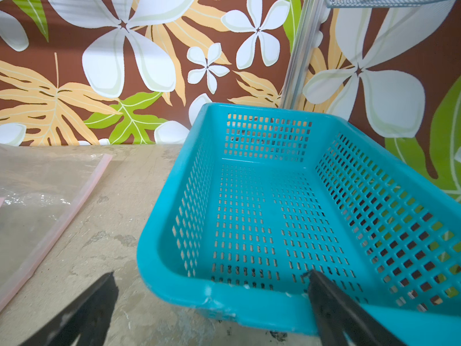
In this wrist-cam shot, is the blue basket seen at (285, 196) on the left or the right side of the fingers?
right
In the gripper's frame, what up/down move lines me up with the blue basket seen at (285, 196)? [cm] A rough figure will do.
You'd move 9cm down.
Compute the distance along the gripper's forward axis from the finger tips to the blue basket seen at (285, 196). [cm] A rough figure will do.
Around 21cm forward.
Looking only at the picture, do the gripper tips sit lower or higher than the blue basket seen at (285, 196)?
In the picture, the gripper tips appear lower than the blue basket seen at (285, 196).
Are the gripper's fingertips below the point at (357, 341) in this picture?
No.
